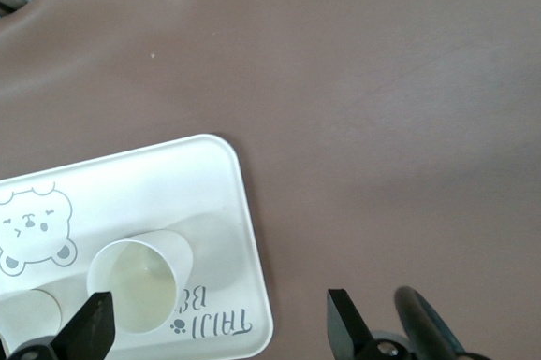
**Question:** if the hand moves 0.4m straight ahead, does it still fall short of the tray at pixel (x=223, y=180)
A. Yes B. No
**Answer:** B. No

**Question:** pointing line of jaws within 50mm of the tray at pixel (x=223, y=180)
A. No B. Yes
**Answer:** B. Yes

